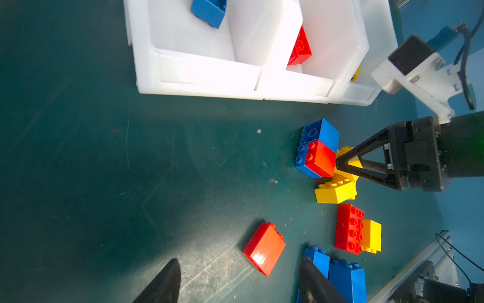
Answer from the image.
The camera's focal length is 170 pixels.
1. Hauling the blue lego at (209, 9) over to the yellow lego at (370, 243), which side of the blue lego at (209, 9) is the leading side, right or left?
right
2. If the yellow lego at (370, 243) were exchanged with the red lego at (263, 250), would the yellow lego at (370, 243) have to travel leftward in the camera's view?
yes
